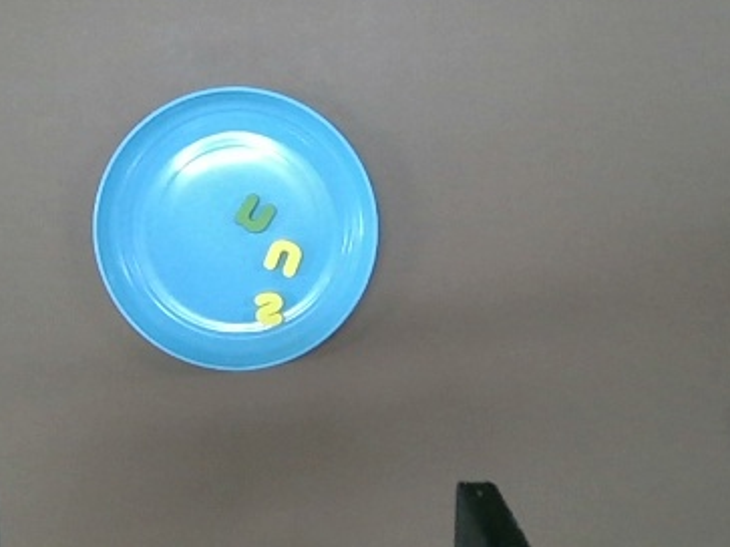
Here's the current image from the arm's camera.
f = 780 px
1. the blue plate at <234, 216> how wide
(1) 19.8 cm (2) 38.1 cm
(1)
